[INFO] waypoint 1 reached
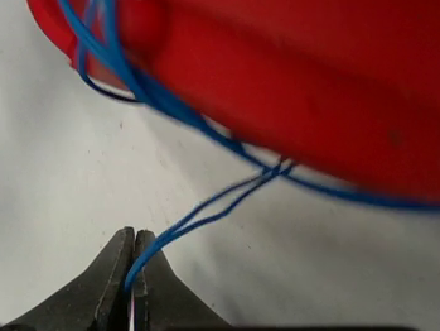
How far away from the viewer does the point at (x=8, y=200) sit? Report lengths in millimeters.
304

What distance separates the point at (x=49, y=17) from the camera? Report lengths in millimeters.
140

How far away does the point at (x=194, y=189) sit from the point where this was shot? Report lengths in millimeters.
174

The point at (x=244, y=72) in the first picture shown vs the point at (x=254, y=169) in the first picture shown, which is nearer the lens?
point at (x=244, y=72) in the first picture shown

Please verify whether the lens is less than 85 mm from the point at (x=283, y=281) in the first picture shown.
no

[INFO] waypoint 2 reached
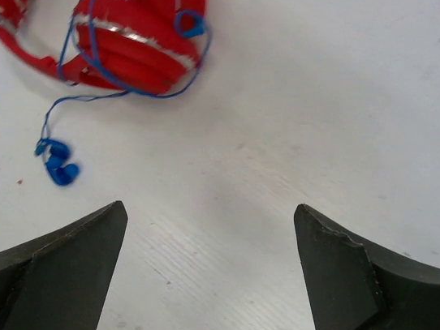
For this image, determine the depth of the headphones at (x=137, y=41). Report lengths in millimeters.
216

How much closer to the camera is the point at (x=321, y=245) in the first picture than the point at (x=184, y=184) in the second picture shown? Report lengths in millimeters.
143

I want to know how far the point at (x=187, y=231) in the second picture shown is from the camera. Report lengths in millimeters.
273

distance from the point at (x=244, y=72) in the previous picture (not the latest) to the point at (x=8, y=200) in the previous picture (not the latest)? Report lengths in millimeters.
258

